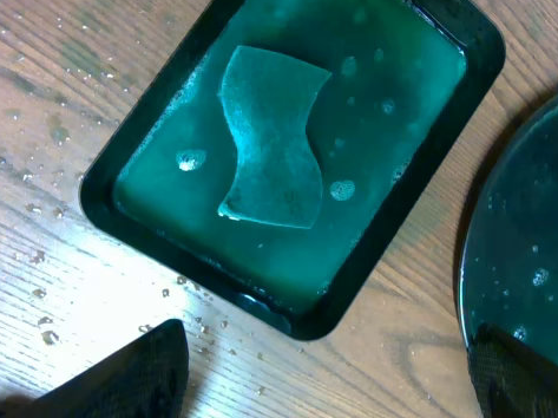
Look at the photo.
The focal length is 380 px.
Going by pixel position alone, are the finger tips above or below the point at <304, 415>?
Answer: above
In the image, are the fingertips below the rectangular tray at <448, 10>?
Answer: yes
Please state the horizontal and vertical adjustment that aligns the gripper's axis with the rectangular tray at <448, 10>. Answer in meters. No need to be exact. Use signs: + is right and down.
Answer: 0.09, -0.08
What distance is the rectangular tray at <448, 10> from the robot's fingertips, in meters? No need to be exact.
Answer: 0.29
